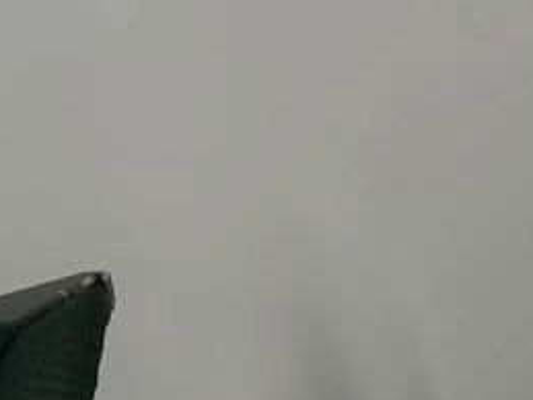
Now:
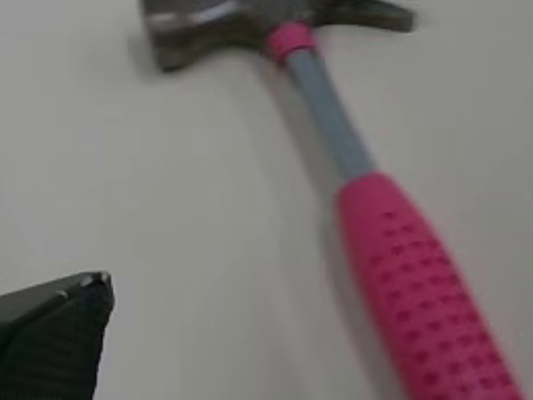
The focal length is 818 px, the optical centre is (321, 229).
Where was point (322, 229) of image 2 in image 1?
out of view
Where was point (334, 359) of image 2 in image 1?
out of view
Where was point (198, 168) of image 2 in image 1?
out of view
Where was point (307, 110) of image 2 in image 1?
out of view
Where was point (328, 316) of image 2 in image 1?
out of view
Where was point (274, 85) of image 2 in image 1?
out of view
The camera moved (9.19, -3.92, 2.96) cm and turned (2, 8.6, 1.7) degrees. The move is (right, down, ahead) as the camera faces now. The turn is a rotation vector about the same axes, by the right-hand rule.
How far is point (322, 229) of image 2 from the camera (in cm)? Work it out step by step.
In image 1: out of view, so can't triangulate
Depth ≈ 18.6 cm
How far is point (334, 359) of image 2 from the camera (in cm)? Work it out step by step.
In image 1: out of view, so can't triangulate
Depth ≈ 16.7 cm
